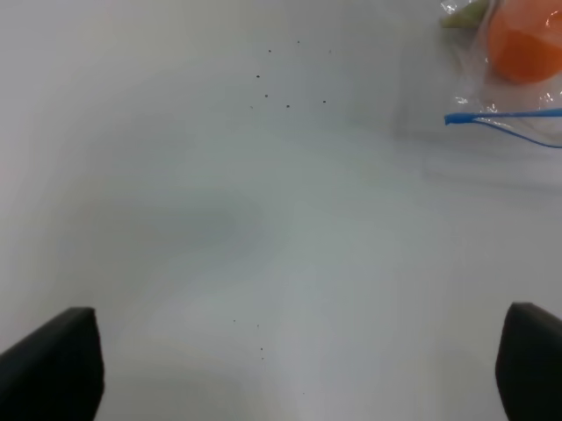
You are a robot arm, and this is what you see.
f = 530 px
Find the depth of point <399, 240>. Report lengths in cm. Point <399, 240> sits about 36.5 centimetres away.
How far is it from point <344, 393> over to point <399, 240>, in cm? Best guess: 11.3 centimetres.
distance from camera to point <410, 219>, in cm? Point <410, 219> sits about 37.6 centimetres away.
